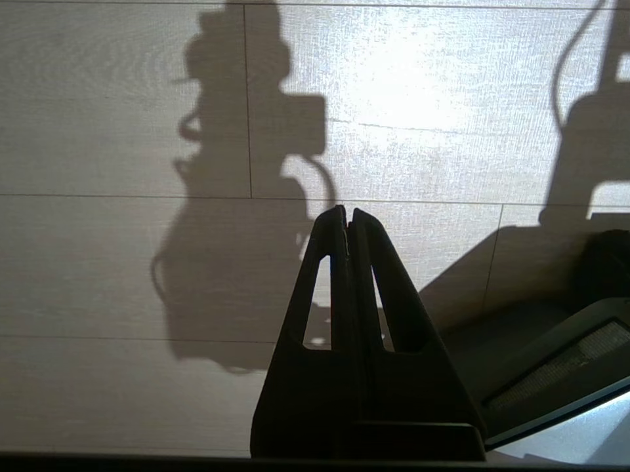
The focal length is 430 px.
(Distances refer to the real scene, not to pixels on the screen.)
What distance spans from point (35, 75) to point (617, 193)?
61.3 centimetres

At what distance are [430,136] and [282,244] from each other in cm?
19.6

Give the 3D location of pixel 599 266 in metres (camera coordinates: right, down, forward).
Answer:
(0.290, 0.031, 0.438)

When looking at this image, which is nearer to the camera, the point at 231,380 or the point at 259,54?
the point at 259,54

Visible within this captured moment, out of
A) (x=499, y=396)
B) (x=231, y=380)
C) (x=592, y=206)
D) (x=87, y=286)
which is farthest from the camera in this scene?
(x=231, y=380)

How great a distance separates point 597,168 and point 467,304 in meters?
0.200

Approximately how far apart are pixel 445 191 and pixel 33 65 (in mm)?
437

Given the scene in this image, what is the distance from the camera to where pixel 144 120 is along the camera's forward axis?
43.6 centimetres

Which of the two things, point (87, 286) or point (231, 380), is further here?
point (231, 380)

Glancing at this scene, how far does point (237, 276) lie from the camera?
50.0 cm

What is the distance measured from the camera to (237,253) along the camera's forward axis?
490mm

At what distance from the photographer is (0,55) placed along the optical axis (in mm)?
415

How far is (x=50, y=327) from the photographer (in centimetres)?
53.5

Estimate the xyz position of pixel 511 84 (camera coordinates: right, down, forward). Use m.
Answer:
(0.192, -0.148, 0.421)

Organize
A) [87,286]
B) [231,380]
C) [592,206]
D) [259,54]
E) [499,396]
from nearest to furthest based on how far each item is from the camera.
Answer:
[499,396] → [259,54] → [592,206] → [87,286] → [231,380]

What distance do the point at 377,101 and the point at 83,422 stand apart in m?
0.585

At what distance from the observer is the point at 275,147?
44.6 cm

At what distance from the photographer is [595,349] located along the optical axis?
0.981 ft

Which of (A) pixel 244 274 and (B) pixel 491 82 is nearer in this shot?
(B) pixel 491 82

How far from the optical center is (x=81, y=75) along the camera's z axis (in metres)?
0.421

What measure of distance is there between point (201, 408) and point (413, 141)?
443 millimetres

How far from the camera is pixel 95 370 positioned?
55.8 centimetres

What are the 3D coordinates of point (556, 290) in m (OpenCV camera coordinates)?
(0.282, 0.063, 0.501)
